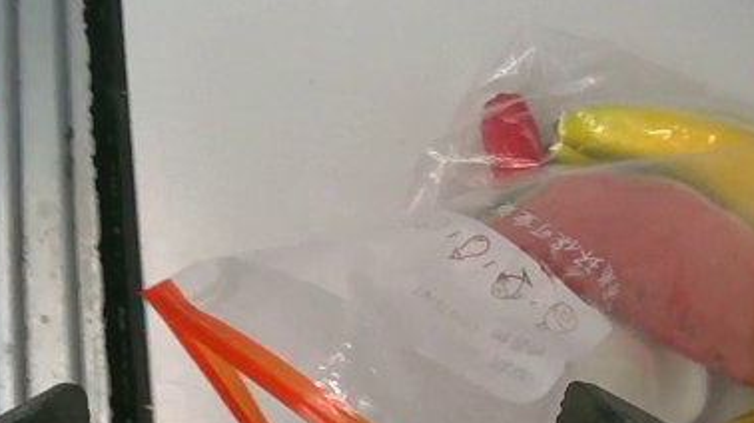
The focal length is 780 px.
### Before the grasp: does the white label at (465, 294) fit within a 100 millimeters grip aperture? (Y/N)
Y.

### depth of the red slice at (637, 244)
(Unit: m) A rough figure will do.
0.31 meters.

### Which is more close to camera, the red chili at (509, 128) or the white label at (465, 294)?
The white label.

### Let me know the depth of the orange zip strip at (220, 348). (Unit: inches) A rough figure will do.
10 inches.

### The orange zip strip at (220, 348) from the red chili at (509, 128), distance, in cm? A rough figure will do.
19 centimeters.

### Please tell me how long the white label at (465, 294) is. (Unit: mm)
71 millimeters.

